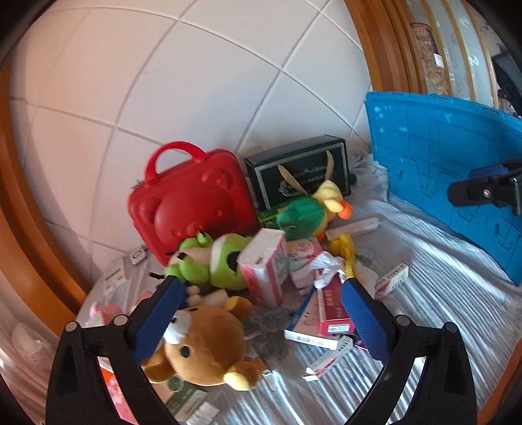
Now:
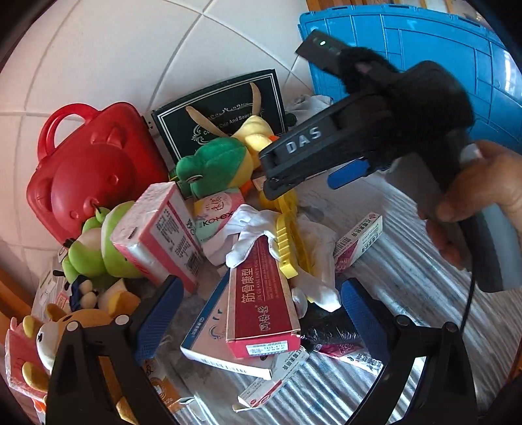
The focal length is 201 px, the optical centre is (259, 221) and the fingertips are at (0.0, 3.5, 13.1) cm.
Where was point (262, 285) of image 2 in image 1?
[337, 298]
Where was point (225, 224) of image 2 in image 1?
[310, 262]
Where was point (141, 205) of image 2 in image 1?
[259, 242]
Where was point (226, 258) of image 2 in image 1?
[315, 283]
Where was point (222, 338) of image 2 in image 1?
[311, 324]
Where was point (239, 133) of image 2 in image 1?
[319, 195]
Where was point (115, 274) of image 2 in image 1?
[218, 284]
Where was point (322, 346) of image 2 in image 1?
[361, 342]
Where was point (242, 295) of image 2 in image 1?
[326, 302]
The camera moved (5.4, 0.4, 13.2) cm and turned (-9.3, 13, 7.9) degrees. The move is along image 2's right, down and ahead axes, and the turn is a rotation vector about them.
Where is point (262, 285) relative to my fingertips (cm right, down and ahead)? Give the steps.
In image 1: (337, 298)
Lens distortion: too large to triangulate
Depth: about 13.7 cm
Right of the camera = (x - centre x) * depth / focal length = (262 - 259) * 13.7 / 201 = 0.2 cm
Down from the camera = (y - centre y) * depth / focal length = (285 - 221) * 13.7 / 201 = 4.4 cm
Offset = (right, down, depth) - fingertips = (0.2, 4.4, 13.7) - (0.0, 3.5, 13.1) = (0.2, 0.9, 0.6) cm
Between the fingers? maybe
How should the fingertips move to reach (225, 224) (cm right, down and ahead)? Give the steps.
In image 1: (310, 262)
Lens distortion: too large to triangulate
Depth: about 23.3 cm
Right of the camera: about -4.1 cm
Down from the camera: about 0.3 cm
Offset = (right, down, depth) - fingertips = (-4.1, 0.3, 23.3) - (0.0, 3.5, 13.1) = (-4.1, -3.2, 10.2) cm
Between the fingers? no
